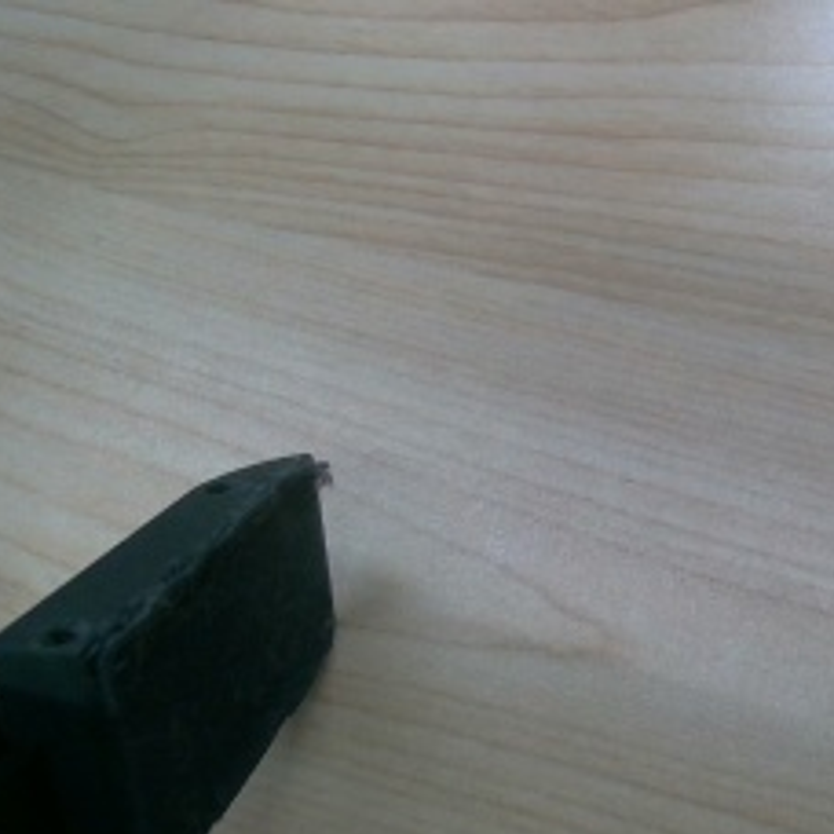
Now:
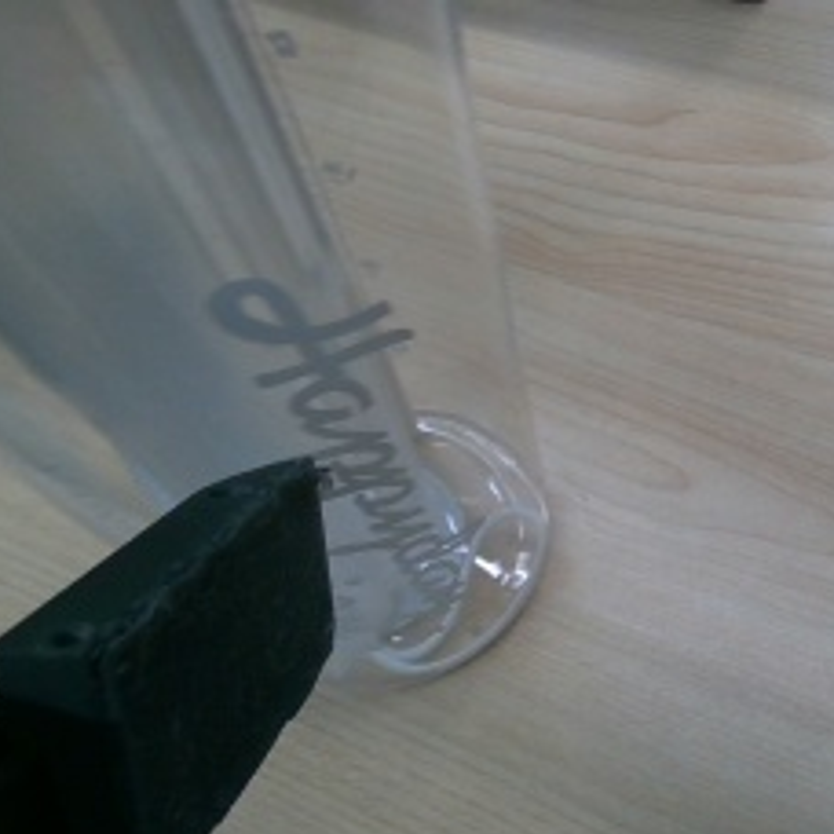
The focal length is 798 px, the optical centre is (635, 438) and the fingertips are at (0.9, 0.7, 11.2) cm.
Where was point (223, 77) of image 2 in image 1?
out of view
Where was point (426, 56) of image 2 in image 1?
out of view
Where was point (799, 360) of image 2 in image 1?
[476, 285]
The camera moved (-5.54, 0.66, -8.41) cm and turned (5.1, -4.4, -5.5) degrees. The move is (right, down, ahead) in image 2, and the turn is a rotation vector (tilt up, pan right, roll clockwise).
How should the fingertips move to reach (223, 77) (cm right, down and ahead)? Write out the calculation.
Same point in image 1: out of view, so can't triangulate
Depth ≈ 10.0 cm
Right of the camera = (x − centre x) × depth / focal length = (223 − 635) × 10.0 / 798 = -5.2 cm
Down from the camera = (y − centre y) × depth / focal length = (77 − 438) × 10.0 / 798 = -4.5 cm
Offset = (right, down, depth) − fingertips = (-5.2, -4.5, 10.0) − (0.9, 0.7, 11.2) = (-6.1, -5.2, -1.2) cm
Would closing now pinch that exact spot? no
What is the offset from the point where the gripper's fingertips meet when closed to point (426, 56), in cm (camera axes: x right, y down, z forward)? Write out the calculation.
Same point in image 1: out of view, so can't triangulate
Depth ≈ 28.5 cm
Right of the camera = (x − centre x) × depth / focal length = (426 − 635) × 28.5 / 798 = -7.5 cm
Down from the camera = (y − centre y) × depth / focal length = (56 − 438) × 28.5 / 798 = -13.6 cm
Offset = (right, down, depth) − fingertips = (-7.5, -13.6, 28.5) − (0.9, 0.7, 11.2) = (-8.4, -14.3, 17.3) cm
Would closing now pinch that exact spot? no
